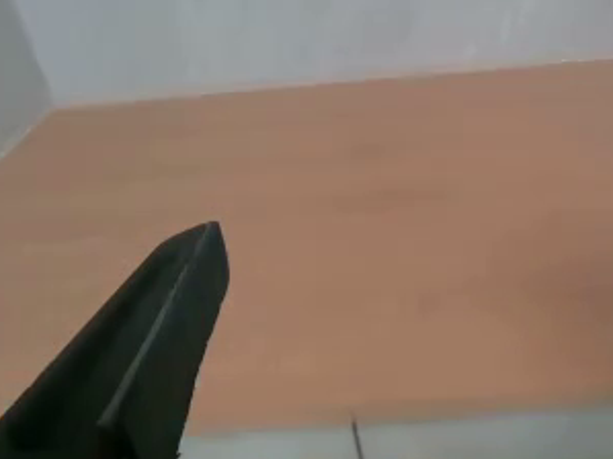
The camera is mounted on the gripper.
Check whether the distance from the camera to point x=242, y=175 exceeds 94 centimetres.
No.
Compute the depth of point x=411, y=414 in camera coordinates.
40 centimetres.
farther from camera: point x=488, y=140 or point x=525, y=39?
Point x=525, y=39.
